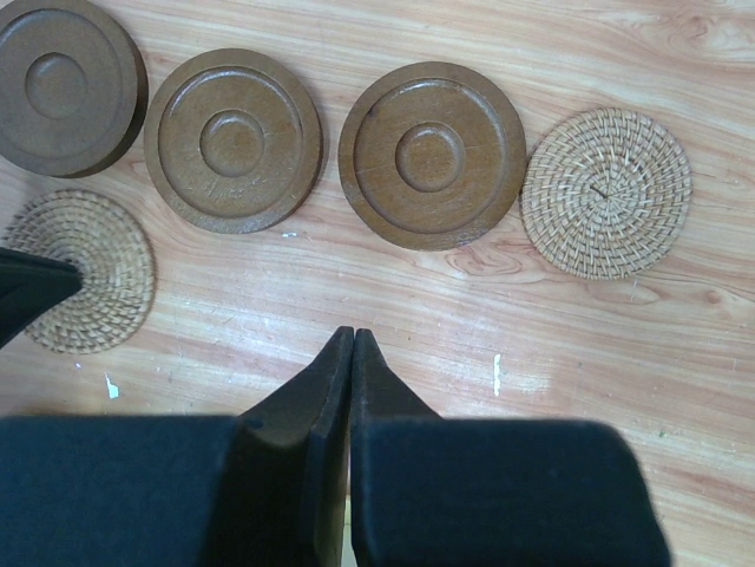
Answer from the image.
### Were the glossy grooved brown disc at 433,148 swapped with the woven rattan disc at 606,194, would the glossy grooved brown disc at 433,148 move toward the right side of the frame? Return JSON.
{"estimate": "yes"}

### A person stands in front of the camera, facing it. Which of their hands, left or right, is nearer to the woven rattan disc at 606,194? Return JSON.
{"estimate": "left"}

